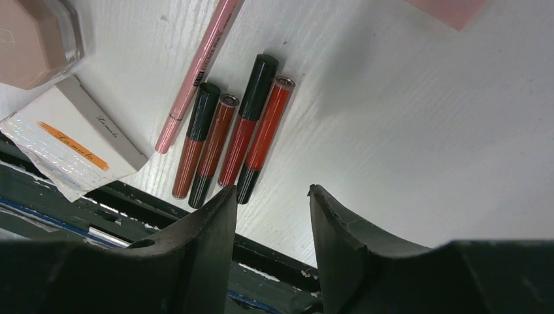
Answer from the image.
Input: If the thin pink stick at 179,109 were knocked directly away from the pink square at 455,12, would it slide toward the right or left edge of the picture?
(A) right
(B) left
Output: B
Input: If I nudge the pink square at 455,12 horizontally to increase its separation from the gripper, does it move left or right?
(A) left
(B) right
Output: B
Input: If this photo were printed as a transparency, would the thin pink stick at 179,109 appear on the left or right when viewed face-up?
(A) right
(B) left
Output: B
